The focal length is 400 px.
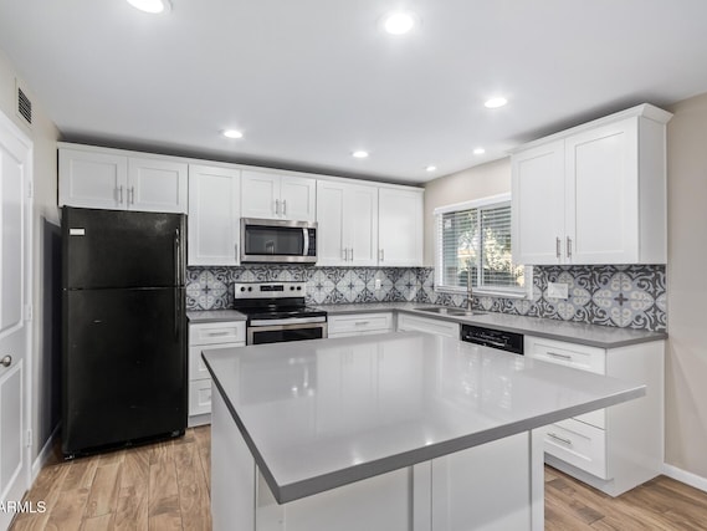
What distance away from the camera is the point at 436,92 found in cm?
234

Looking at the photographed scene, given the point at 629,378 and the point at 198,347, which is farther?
the point at 198,347

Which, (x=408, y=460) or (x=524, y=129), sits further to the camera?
(x=524, y=129)

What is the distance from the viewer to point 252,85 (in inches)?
89.6

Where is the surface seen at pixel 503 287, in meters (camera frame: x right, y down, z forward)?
(1.42, 0.21, 3.74)

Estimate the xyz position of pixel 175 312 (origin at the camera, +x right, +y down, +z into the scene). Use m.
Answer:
(-1.33, 0.35, 2.98)

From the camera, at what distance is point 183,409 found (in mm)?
3040

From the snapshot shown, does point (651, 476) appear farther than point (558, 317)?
No

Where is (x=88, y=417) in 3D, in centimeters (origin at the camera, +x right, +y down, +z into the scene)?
(-181, 104, 272)

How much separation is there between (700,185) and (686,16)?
1.15 meters

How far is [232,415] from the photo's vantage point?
3.62 feet

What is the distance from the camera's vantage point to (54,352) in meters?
2.90

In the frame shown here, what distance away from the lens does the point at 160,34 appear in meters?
1.77

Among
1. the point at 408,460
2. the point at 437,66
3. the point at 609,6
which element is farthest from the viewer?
the point at 437,66

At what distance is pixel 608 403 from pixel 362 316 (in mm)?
2903

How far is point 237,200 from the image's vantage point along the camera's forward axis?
367 cm

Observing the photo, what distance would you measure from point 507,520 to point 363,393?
0.69m

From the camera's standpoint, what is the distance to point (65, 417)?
2651 mm

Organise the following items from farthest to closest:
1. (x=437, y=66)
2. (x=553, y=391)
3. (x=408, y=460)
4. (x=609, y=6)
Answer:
(x=437, y=66)
(x=609, y=6)
(x=553, y=391)
(x=408, y=460)

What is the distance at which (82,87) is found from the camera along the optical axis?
2.30 metres

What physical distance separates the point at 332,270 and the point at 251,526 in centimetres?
351

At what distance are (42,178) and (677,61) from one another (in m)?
3.80

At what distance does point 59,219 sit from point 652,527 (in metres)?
4.27
